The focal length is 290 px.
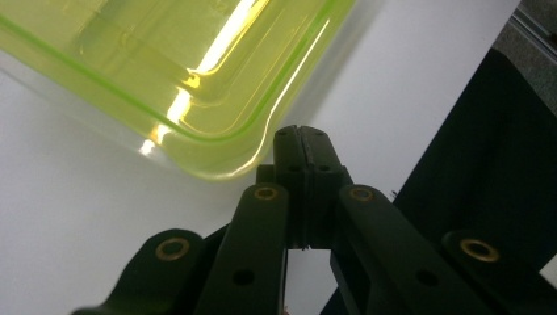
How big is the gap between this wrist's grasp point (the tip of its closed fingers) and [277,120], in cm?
3.3

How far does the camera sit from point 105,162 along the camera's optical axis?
4.93 inches

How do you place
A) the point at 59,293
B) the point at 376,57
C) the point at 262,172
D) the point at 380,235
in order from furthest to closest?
the point at 376,57 → the point at 59,293 → the point at 262,172 → the point at 380,235

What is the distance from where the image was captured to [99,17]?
0.13 metres

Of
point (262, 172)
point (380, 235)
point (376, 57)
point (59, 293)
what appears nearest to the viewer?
point (380, 235)

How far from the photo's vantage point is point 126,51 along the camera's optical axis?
13.3 cm

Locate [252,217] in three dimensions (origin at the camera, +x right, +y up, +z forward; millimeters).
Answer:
(-6, -14, 67)

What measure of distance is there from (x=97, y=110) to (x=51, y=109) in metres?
0.02

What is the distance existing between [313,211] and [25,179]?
0.12m

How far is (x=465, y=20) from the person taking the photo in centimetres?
17.1

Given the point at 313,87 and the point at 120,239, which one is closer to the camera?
the point at 120,239

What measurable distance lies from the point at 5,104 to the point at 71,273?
0.08 m

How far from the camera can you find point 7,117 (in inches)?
4.76

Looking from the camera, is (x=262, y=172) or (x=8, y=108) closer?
(x=262, y=172)

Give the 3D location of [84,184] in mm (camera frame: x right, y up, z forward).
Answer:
(-84, -12, 123)

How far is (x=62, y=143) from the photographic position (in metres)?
0.12

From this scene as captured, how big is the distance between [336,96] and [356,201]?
0.286 ft

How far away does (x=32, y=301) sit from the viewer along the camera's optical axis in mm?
114

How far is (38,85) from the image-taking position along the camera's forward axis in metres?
0.12

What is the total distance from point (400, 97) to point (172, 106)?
0.12m

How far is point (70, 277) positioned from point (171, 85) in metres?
0.09

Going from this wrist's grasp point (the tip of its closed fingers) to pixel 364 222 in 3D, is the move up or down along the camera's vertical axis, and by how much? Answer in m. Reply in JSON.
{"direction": "down", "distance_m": 0.020}

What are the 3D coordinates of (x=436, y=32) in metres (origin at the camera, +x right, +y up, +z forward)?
(0.093, 0.074, 0.167)

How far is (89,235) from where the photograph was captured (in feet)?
0.40

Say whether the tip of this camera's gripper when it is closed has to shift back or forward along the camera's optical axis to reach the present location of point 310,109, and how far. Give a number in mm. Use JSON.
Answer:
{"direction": "forward", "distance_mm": 38}

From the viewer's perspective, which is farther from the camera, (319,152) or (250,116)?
(250,116)

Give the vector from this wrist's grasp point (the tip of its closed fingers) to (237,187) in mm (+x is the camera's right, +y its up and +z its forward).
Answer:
(-24, -18, 23)
